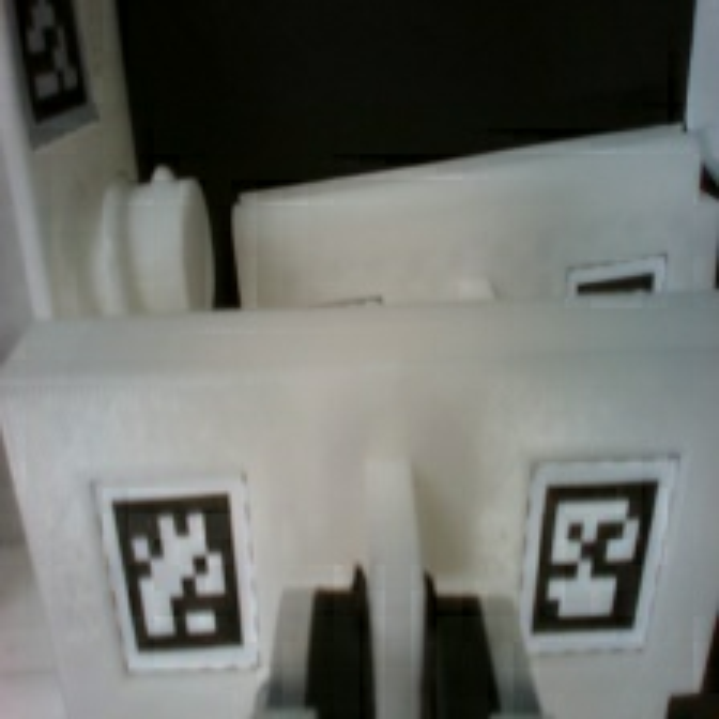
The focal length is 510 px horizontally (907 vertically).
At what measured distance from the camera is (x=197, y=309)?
0.380ft

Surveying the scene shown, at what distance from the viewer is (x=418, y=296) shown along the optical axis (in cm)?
13.7

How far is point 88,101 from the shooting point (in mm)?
119

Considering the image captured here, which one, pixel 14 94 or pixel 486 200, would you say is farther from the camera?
pixel 486 200

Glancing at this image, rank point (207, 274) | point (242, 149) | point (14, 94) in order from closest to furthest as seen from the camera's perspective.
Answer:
point (14, 94) → point (207, 274) → point (242, 149)

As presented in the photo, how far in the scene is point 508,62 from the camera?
13.6 cm

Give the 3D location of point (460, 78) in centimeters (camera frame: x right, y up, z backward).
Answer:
(2.6, 4.2, -13.7)

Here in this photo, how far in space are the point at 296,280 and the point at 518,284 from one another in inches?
2.34

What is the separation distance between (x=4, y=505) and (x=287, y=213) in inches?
4.48

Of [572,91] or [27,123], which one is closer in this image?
[27,123]

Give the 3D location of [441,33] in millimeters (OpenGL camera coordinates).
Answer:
(20, 48, -135)

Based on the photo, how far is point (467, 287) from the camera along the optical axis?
0.135m

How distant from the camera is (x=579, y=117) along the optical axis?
139 millimetres

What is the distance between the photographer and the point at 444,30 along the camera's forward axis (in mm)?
134

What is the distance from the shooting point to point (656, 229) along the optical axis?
0.132 meters

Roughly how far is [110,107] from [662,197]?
14.1cm

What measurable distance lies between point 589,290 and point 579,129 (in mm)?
25

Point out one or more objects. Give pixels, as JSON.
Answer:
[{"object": "panel", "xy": [354, 402]}]
